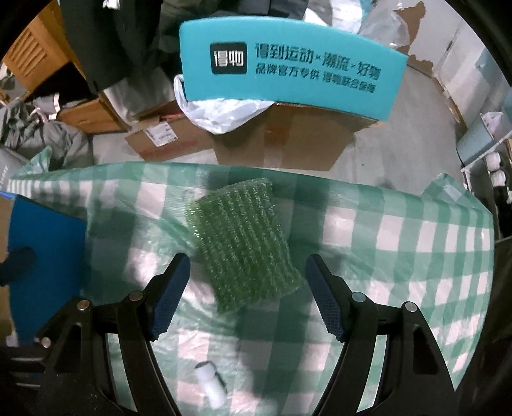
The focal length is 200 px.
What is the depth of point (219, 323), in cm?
15.8
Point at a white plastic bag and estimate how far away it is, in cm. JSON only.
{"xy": [221, 112], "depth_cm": 28.0}
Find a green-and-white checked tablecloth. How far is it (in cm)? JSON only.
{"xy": [400, 256], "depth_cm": 15.6}
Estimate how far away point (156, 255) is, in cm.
16.8
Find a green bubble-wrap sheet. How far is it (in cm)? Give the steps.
Location: (240, 243)
Endpoints: (222, 188), (261, 301)
Size in pixels = √((261 − 222)² + (301 − 188)²) = 120 px
Physical size ≈ 10.0 cm
Distance from the camera = focal length × physical size / size in pixels = 200 × 10.0 / 120 = 16.7 cm
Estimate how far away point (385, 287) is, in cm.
15.4
